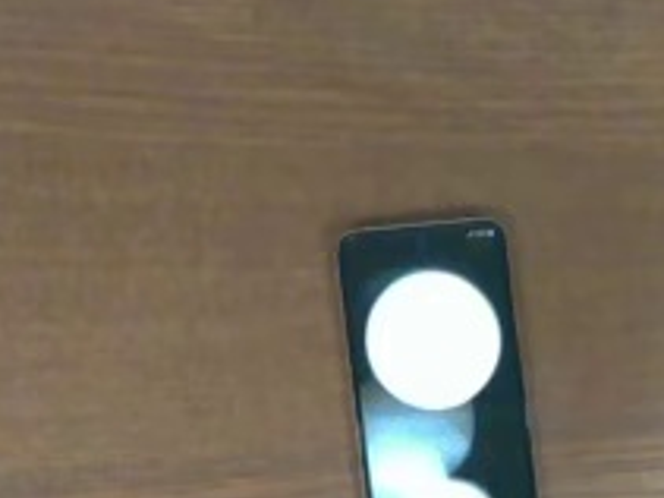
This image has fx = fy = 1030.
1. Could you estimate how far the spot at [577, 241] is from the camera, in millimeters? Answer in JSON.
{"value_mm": 436}
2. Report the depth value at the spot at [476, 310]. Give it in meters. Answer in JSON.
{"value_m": 0.420}
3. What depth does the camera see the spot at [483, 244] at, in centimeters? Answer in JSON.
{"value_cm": 42.5}
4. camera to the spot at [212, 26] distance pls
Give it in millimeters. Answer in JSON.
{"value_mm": 431}
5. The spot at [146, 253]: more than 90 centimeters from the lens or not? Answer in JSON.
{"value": false}
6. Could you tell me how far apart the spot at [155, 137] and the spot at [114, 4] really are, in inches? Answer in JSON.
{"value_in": 2.2}
